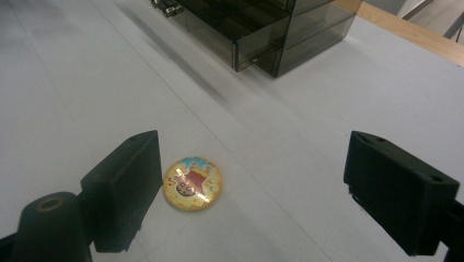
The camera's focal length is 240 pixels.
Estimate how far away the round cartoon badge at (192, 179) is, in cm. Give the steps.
True size ~ 4.1 cm
Endpoints: (192, 157), (192, 210)
Apparent size = 210 - 157 = 53 px
Depth = focal length * true size / apparent size = 240 * 4.1 / 53 = 18.6 cm
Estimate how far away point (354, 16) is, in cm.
28.3
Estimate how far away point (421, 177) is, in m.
0.064
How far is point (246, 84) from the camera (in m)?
0.252
